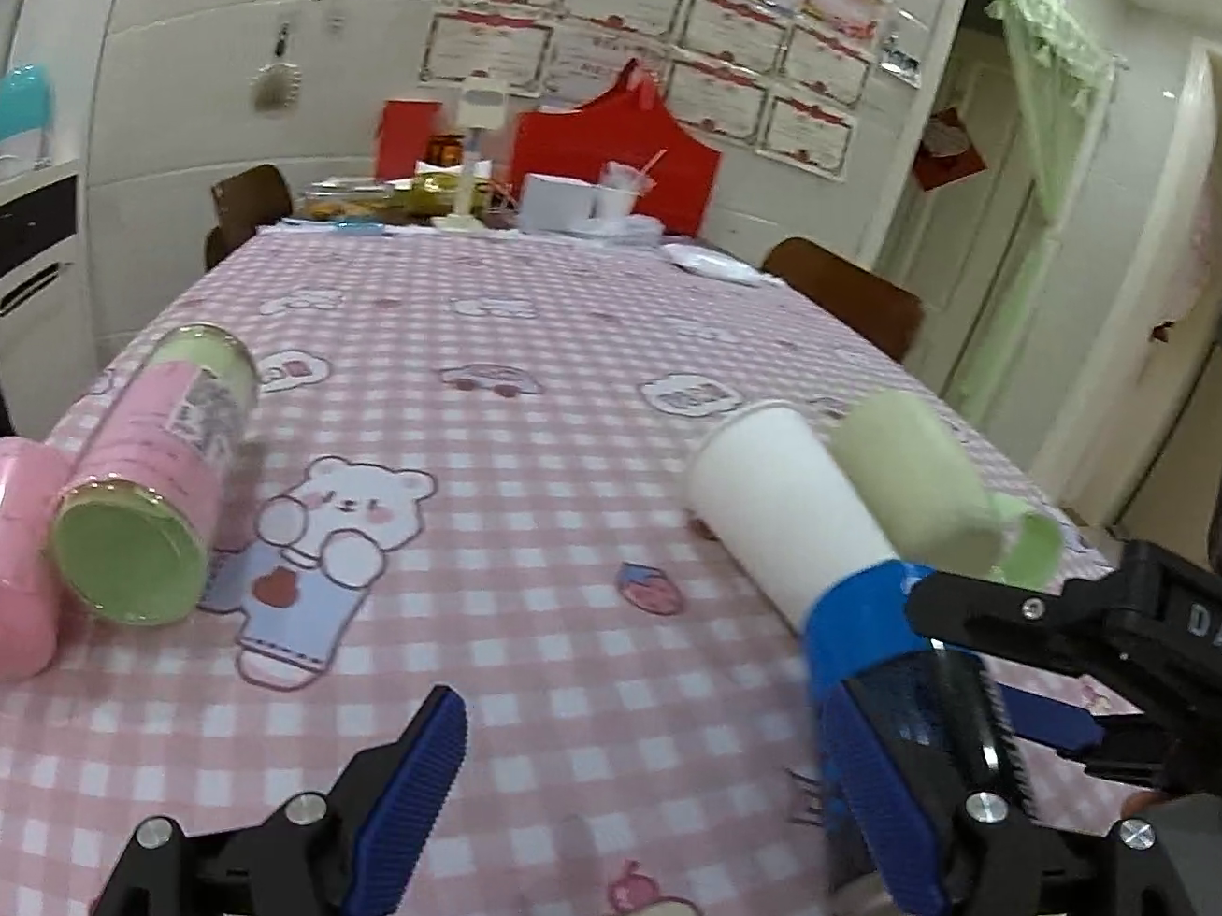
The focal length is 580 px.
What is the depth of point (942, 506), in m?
0.25
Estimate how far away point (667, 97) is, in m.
1.03
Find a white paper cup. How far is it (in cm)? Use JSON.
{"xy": [765, 482], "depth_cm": 23.1}
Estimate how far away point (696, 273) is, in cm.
76.8
